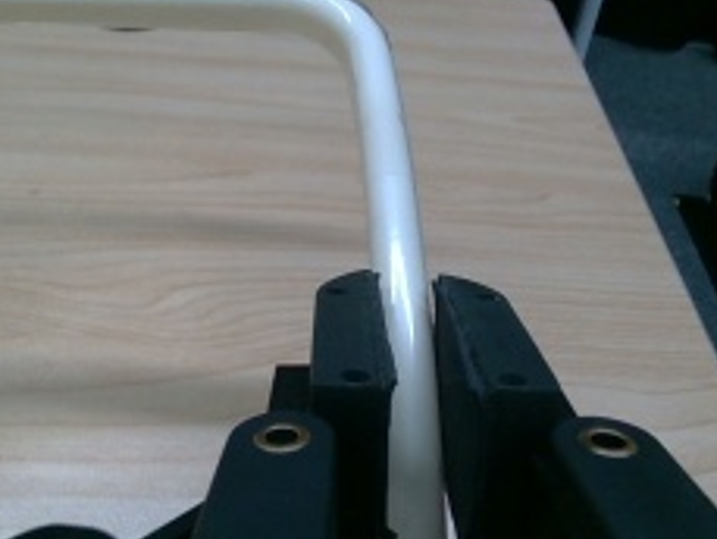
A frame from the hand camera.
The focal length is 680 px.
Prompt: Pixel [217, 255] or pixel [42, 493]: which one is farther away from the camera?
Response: Probably pixel [217, 255].

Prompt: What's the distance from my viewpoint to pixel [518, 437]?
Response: The camera is 7 cm from pixel [518, 437].

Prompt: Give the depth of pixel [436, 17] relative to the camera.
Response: It's about 41 cm away.

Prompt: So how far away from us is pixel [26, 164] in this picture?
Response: It's 27 cm away.

